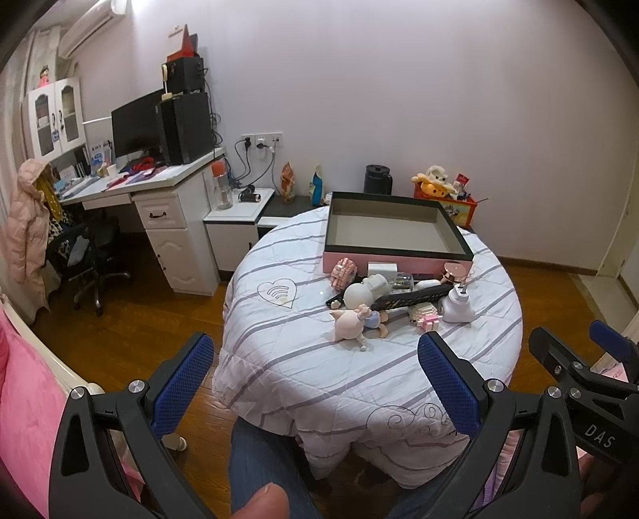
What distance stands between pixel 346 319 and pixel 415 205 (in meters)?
0.399

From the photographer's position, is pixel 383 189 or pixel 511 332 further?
pixel 383 189

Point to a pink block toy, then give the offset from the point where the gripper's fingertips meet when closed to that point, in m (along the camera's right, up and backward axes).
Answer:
(427, 317), offset (0.166, -0.045, -0.192)

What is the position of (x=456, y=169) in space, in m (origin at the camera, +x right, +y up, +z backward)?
(0.849, 0.556, -1.201)

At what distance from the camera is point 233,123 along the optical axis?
121.3 cm

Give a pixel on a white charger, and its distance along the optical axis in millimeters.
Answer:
(382,270), 392 millimeters

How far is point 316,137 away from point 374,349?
1.224 metres

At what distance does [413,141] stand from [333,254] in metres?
1.125

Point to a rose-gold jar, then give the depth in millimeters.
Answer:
(455, 272), 363 millimeters

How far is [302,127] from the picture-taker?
1203 mm

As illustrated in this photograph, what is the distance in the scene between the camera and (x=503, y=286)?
1.275 feet

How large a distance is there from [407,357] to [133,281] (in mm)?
1832

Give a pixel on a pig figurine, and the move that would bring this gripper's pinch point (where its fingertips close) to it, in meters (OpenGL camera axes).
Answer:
(352, 321), offset (0.051, -0.042, -0.180)

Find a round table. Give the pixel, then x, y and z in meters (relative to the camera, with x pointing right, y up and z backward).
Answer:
(304, 359), at (-0.012, -0.126, -0.301)

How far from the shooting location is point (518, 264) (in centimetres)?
150.6

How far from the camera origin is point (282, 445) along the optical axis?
0.361 m

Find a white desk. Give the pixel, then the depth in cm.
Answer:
(160, 183), 89.8 cm

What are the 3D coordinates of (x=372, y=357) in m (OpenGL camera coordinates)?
(0.078, -0.125, -0.300)

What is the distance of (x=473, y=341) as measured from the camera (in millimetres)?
303

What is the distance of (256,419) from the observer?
1.183 feet

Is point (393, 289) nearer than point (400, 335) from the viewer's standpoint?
No

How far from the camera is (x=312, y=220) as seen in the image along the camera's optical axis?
1.906ft

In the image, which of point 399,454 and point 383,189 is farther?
point 383,189
